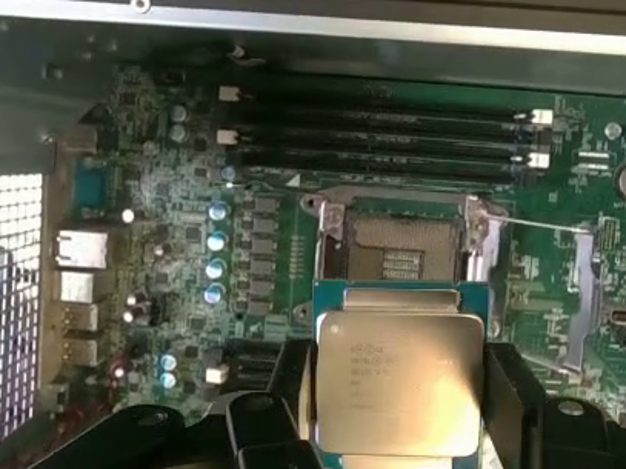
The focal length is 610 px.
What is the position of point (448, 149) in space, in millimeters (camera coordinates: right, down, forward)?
(67, -42, 295)

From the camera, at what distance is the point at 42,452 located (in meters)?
0.30

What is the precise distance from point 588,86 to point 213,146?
0.18m

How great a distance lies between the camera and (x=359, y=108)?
0.30m

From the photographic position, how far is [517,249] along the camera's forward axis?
0.985 feet

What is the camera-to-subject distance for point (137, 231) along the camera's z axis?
0.32m

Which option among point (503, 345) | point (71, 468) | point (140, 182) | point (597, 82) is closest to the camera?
point (71, 468)

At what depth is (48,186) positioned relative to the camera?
28.4 cm

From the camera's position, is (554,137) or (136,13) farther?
(554,137)

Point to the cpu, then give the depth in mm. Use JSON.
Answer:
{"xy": [399, 386], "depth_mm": 143}

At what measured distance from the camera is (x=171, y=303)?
0.32 m

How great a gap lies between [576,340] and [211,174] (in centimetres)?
18.7

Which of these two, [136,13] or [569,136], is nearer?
[136,13]

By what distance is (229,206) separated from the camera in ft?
1.01

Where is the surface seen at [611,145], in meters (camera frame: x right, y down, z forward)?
(0.148, -0.044, 0.290)

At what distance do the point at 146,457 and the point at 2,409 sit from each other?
198 millimetres

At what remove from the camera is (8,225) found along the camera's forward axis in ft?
0.83

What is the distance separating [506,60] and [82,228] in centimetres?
20.7
